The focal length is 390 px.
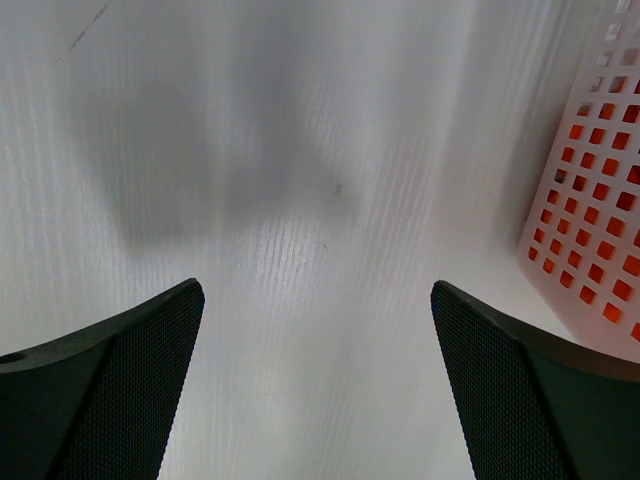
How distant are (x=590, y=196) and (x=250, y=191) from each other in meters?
0.147

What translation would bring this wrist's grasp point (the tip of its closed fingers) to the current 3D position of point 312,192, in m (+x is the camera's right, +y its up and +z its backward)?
(-0.001, 0.039, -0.028)

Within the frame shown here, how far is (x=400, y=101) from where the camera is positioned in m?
0.172

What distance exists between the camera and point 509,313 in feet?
0.816

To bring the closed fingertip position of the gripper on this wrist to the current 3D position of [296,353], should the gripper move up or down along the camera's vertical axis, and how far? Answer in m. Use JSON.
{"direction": "down", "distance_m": 0.044}

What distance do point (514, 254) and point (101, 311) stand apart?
220 mm

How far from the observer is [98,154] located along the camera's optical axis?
147 mm

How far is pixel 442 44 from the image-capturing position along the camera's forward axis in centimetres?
16.8

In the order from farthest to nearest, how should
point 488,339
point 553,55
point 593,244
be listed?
point 553,55 > point 593,244 > point 488,339

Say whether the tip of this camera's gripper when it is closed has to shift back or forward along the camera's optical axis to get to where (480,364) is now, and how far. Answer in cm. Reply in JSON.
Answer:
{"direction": "back", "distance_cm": 4.6}

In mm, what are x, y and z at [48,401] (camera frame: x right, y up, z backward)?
(-47, -28, -66)

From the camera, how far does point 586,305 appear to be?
164 millimetres

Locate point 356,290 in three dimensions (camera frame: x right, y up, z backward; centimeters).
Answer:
(1.8, -2.7, -20.7)

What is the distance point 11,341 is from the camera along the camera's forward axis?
0.165 meters

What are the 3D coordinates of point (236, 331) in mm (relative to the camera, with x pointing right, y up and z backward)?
(-43, -46, -196)

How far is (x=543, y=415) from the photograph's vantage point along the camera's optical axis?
74 mm

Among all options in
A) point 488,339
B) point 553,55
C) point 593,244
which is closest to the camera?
point 488,339

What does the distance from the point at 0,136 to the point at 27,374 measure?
0.114m

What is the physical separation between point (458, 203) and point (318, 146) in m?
0.083

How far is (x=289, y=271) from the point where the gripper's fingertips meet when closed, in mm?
43

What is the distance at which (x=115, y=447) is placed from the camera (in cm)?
8.7

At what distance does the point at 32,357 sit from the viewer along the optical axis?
0.076 meters

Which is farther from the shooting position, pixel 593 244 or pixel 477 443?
pixel 593 244

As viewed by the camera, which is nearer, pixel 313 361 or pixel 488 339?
pixel 488 339

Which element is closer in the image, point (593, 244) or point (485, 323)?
point (485, 323)

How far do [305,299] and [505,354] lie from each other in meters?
0.121

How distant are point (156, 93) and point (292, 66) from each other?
0.053m
